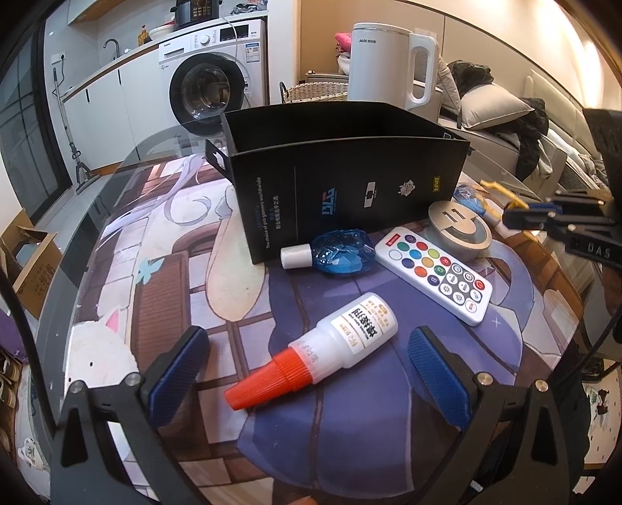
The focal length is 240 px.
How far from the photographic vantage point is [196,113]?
41.26 inches

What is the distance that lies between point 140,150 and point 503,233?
65.3 centimetres

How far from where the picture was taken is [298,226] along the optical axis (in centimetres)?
14.2

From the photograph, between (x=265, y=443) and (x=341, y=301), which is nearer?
(x=265, y=443)

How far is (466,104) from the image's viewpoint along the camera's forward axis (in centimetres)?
89.8

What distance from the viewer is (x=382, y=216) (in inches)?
6.52

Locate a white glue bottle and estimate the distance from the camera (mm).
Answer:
(334, 345), 96 mm

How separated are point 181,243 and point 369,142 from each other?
150 millimetres

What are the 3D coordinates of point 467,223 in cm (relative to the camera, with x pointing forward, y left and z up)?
(15.8, -12.4, 2.7)

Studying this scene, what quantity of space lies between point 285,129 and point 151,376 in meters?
0.22

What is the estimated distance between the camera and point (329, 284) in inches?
5.60

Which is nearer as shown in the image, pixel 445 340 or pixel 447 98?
pixel 445 340

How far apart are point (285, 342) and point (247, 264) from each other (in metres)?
0.06

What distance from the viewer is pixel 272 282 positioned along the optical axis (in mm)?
142

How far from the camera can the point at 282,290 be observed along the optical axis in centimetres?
13.9

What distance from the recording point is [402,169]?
14.0 centimetres

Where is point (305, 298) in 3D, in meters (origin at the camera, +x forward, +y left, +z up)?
(0.135, 0.003, -0.023)
